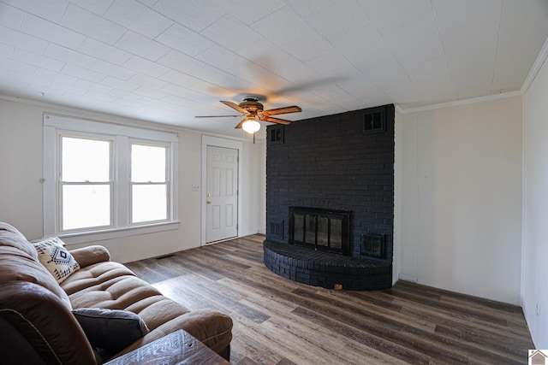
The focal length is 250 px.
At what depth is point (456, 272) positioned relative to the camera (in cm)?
317

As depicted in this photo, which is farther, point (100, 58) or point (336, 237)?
point (336, 237)

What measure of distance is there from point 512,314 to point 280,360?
256cm

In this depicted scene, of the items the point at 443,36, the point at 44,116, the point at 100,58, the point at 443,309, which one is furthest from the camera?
the point at 44,116

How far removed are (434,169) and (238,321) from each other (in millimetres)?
3099

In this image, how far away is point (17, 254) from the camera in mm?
1425

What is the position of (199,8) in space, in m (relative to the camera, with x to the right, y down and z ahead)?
(-0.46, -1.07, 1.51)

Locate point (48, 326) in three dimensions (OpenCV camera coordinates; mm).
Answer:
(-827, 531, 906)

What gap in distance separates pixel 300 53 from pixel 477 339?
2950 mm

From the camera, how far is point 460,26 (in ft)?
5.41

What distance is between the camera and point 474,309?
274cm

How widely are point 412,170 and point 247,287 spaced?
9.19ft

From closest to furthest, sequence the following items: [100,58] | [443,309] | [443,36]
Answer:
[443,36], [100,58], [443,309]

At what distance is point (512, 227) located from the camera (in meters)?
2.85

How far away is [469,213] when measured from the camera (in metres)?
3.10

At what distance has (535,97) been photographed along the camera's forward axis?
2.28m

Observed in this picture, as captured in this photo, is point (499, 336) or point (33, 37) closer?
point (33, 37)

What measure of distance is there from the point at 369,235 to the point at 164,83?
10.5ft

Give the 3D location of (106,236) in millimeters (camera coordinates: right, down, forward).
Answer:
(-2667, 860, 3938)

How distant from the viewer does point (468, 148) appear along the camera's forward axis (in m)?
3.11

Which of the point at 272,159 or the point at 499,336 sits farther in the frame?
the point at 272,159

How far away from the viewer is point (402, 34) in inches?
68.9

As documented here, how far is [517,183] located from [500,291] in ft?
4.19
